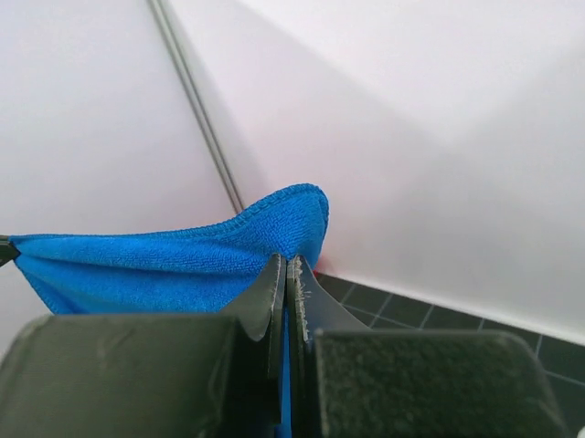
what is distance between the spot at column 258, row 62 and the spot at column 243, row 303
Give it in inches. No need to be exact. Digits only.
31

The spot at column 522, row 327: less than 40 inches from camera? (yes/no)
Yes

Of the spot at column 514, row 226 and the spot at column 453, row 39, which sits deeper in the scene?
spot at column 514, row 226

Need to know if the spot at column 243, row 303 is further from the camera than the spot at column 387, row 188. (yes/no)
No

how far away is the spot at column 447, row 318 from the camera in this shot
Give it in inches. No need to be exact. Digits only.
31

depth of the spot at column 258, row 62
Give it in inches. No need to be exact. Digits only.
31

